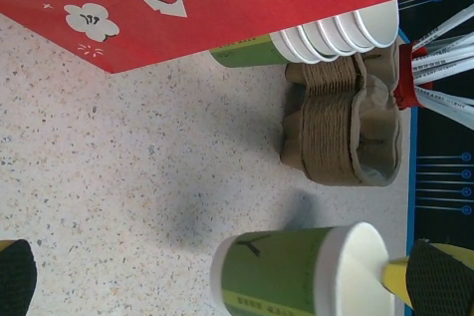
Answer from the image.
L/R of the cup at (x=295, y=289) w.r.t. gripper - Right
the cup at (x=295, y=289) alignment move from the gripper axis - 0.046m right, 0.126m down
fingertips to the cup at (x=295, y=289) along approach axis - 0.096m
